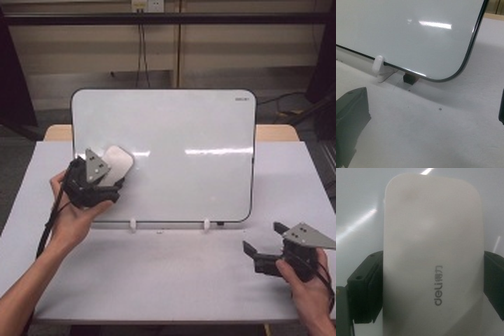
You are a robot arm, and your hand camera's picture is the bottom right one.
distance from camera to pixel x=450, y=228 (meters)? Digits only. 0.093
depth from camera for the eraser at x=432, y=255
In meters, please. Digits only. 0.089
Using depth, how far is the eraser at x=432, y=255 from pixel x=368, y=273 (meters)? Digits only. 0.037
